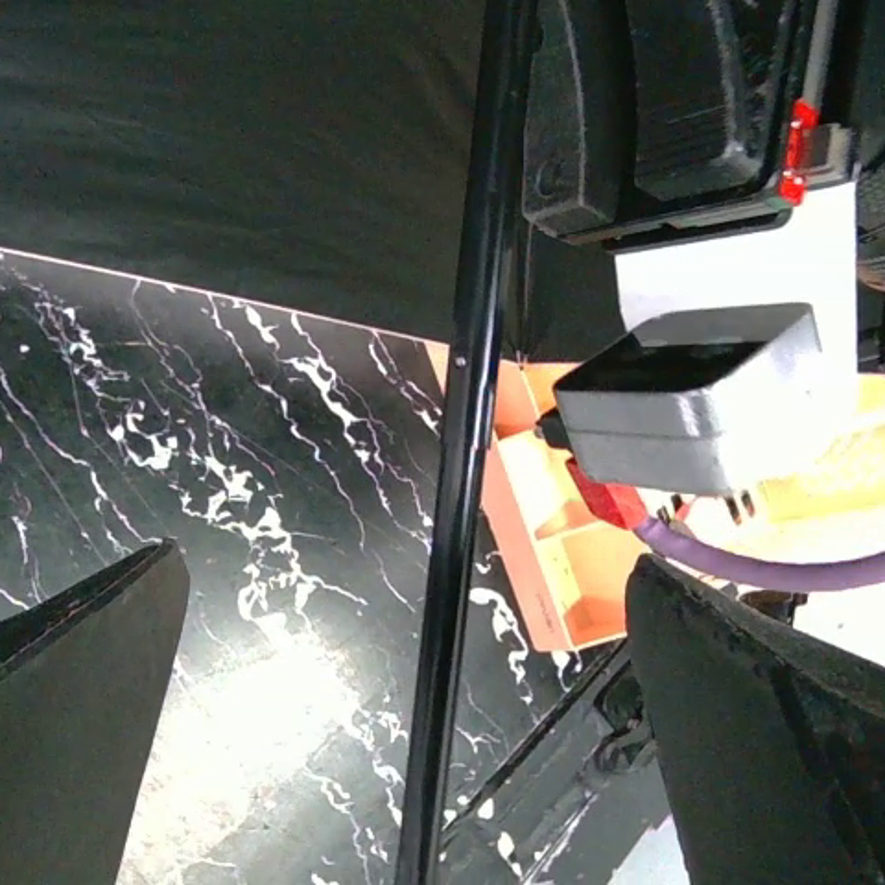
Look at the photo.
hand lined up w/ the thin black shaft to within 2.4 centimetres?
No
